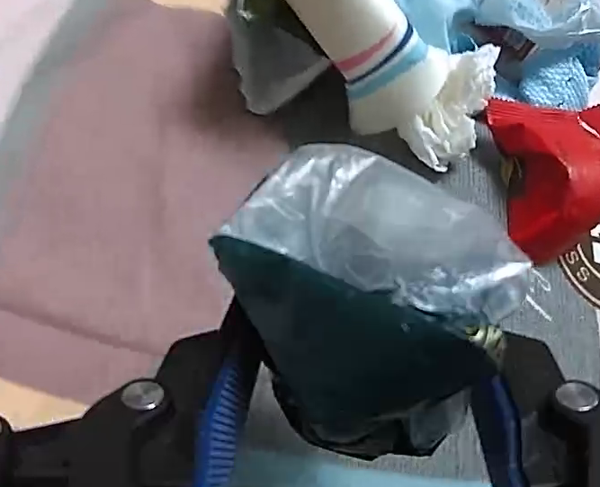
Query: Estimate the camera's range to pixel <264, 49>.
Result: 21.0 cm
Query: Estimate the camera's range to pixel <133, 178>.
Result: 21.3 cm
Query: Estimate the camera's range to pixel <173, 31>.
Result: 24.7 cm
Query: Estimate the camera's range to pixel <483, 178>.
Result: 25.2 cm
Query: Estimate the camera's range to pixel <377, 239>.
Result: 9.0 cm
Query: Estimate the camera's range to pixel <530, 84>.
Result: 26.2 cm
